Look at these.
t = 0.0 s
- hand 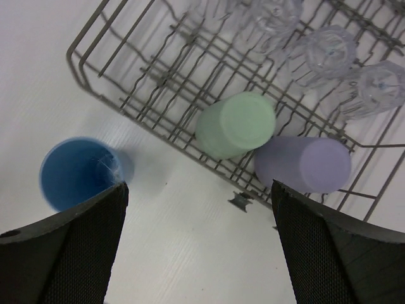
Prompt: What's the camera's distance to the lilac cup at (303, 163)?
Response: 26.4 centimeters.

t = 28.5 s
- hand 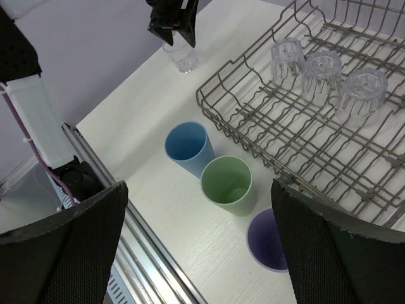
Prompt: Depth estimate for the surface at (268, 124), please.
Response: 56.2 centimeters.

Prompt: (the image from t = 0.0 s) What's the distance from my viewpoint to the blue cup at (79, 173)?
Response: 32.5 centimeters.

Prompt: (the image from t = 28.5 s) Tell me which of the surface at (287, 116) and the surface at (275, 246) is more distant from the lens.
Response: The surface at (287, 116).

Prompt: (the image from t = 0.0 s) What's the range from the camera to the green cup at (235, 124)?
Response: 25.5 centimeters.

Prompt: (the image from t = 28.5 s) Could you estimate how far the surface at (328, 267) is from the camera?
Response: 8.3 centimeters.

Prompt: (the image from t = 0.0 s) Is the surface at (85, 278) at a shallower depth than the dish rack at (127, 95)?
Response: Yes.

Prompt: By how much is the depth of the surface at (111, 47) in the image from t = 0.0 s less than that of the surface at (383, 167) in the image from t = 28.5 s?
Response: 6.1 centimeters.

